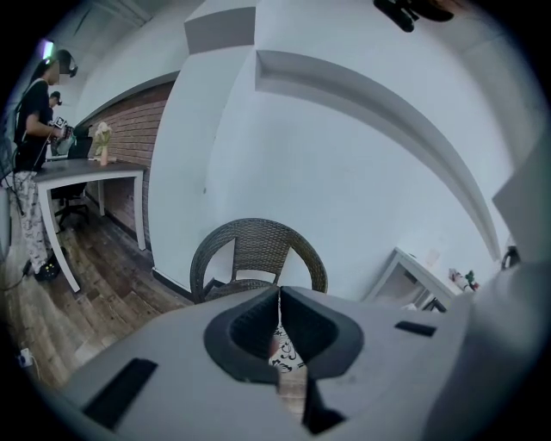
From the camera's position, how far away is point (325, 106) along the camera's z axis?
506 mm

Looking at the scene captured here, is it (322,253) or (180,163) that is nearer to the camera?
(180,163)

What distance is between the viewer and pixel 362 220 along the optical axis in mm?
642

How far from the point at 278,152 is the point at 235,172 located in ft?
0.801

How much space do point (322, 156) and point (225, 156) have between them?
0.466m

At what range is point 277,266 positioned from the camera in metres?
0.648

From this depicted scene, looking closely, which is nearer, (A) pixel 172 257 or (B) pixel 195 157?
(B) pixel 195 157

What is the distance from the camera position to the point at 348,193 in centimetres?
61.4

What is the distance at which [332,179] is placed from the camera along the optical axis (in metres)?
0.605

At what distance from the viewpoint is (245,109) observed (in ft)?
1.739

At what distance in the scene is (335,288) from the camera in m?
0.778

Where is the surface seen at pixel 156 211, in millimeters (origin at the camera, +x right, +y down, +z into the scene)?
(-671, -49, 575)

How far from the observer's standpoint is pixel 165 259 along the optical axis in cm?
66.4

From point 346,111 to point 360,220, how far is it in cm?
58.1

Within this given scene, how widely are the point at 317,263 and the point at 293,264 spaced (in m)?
0.159

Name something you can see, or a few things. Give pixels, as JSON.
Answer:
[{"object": "cushion", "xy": [283, 351]}]

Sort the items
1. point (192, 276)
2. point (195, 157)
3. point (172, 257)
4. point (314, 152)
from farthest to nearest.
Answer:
point (172, 257), point (314, 152), point (195, 157), point (192, 276)

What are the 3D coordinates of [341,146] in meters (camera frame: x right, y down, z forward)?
(0.322, -0.365, 0.557)
